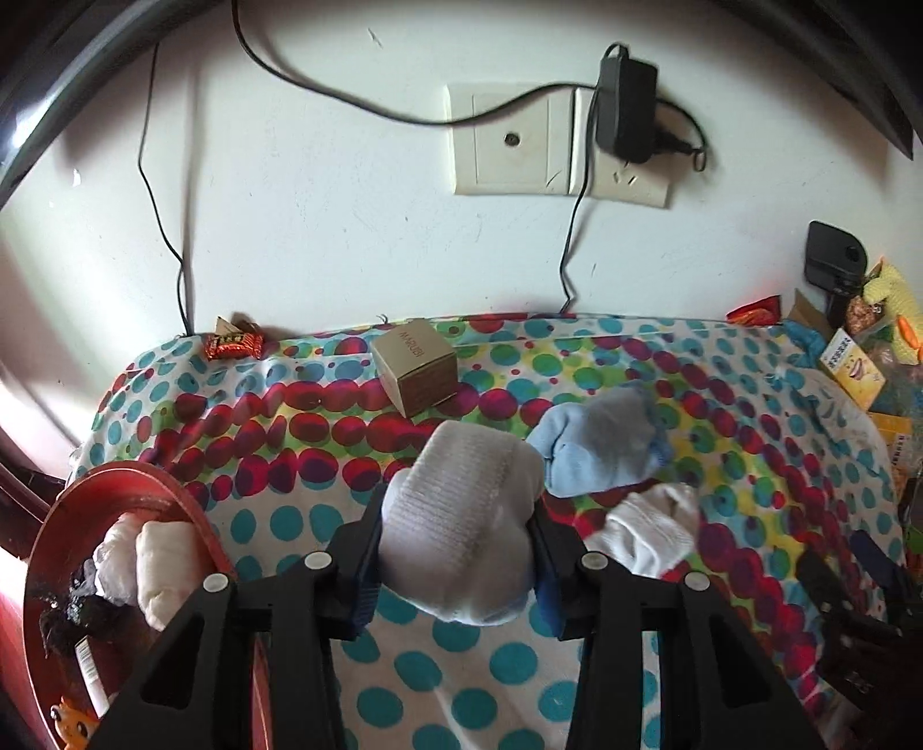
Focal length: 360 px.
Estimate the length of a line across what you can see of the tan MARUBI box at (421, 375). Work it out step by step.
True span ≈ 6.1 cm
Edge pixels: (396, 326), (436, 403)
Span in pixels = √((436 − 396)² + (403 − 326)²) = 87 px
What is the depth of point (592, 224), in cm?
24.8
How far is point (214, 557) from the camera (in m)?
0.145
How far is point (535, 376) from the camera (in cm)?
26.9
